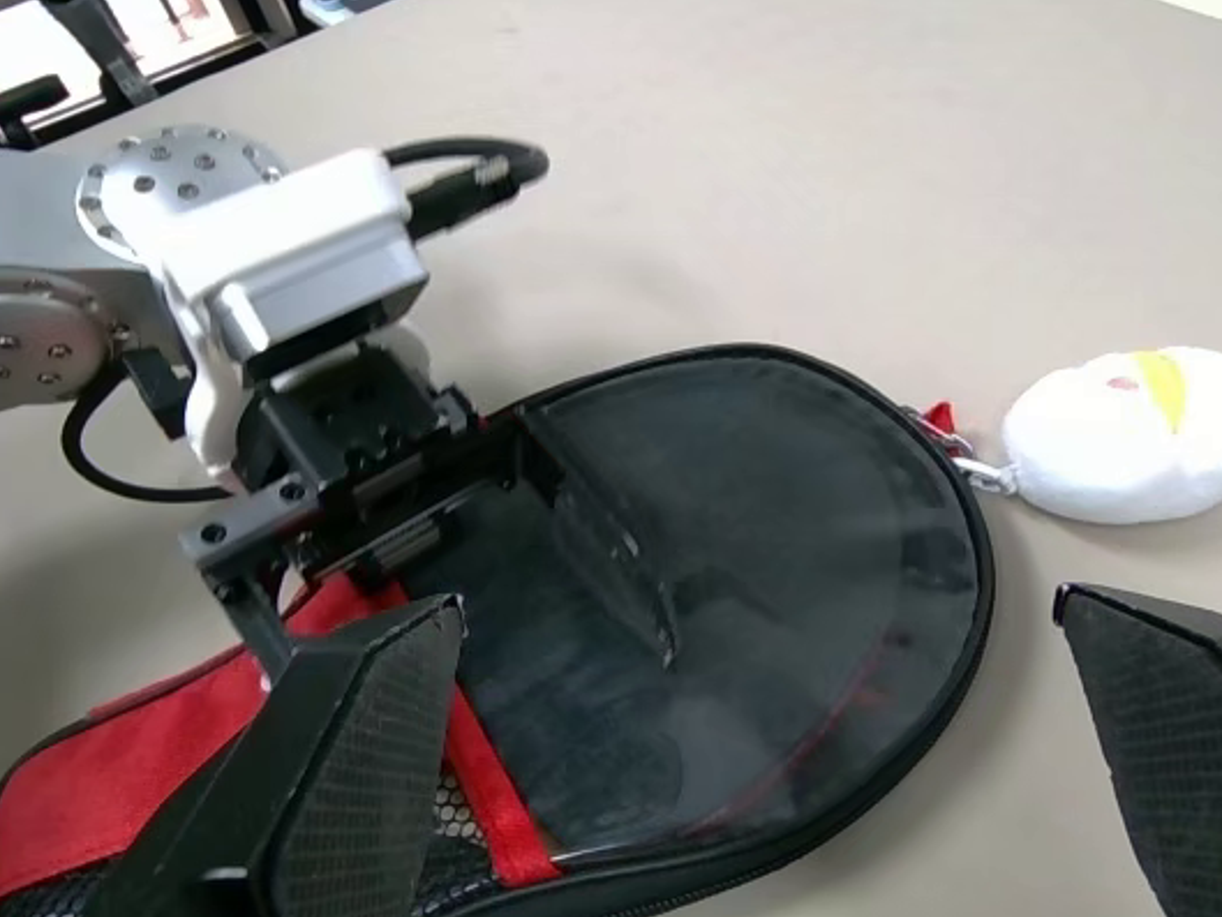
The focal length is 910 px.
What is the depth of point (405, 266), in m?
0.19
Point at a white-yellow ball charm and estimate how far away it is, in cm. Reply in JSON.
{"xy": [1146, 430], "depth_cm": 24.5}
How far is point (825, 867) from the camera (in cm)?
21.7
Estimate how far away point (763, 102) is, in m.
0.47
